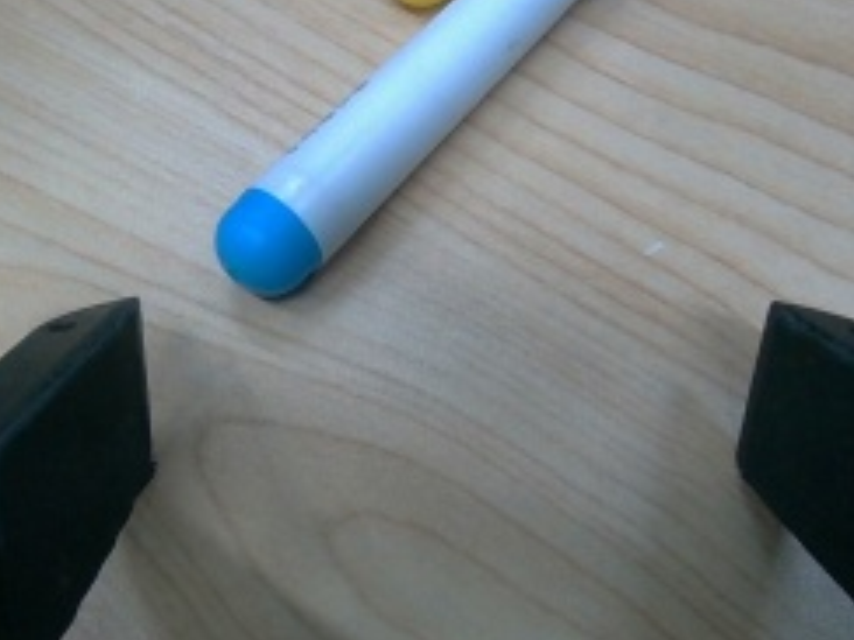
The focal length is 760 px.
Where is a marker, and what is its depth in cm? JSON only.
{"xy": [316, 197], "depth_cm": 10.6}
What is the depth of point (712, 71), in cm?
13.4
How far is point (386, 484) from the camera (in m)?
0.10
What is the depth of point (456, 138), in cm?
12.7
